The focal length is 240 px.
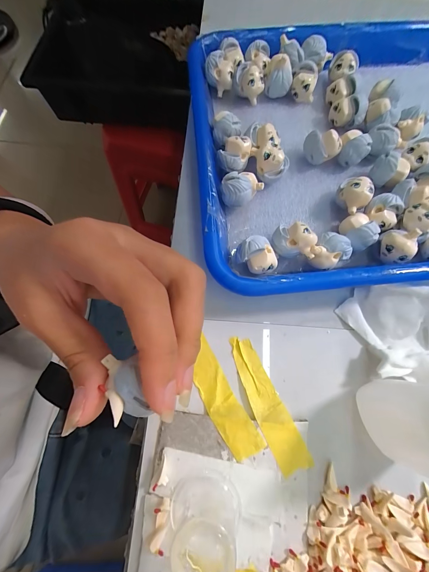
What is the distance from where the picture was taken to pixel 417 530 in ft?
0.433

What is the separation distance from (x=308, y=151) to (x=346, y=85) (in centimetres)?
7.2

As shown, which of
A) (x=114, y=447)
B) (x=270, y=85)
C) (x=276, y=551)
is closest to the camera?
(x=276, y=551)

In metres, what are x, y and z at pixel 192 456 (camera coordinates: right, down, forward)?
(-0.013, 0.100, 0.141)

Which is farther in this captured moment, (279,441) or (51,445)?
(51,445)

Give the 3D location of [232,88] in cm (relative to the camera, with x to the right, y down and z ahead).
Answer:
(1.6, -17.7, 21.6)

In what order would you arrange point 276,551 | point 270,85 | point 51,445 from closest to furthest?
point 276,551 < point 270,85 < point 51,445

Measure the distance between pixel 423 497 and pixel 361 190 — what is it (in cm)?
19.2

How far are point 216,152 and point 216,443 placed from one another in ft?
0.659

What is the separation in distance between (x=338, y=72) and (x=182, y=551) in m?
0.341

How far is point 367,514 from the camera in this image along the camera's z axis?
0.133m

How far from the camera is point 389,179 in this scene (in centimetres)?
18.0

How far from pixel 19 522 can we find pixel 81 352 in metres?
0.262

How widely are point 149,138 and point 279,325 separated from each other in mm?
550

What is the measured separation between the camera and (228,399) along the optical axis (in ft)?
0.506

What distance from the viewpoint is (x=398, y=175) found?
179 millimetres

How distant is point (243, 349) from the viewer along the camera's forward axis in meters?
0.164

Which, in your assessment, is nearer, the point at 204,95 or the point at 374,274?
the point at 374,274

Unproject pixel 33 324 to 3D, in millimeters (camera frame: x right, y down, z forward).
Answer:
(-78, 17, 103)

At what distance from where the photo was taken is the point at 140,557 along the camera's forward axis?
12.9cm

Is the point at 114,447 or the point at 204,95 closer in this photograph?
the point at 204,95

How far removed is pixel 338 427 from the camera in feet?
0.497

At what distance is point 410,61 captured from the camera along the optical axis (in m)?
0.241
